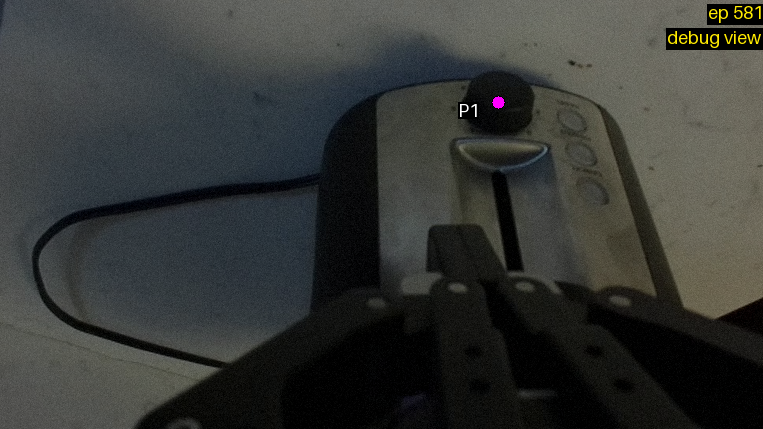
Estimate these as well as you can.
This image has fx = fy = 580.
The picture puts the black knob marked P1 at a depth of 22.9cm.
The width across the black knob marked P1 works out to 2.7cm.
